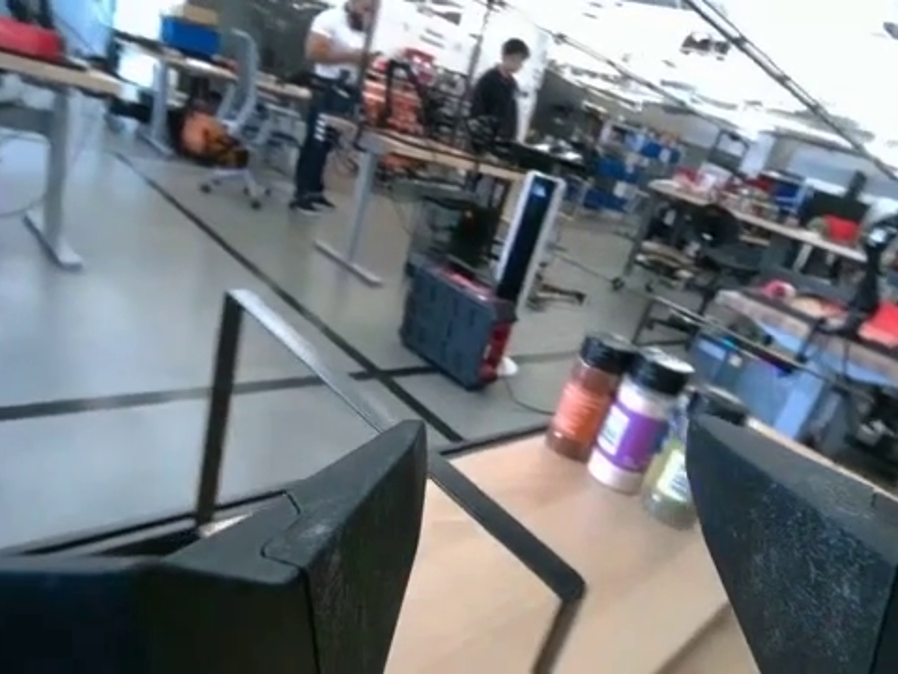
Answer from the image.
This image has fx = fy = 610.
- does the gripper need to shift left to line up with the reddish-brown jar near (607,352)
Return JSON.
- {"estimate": false}
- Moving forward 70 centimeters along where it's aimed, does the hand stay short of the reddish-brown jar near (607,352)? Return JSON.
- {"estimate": false}
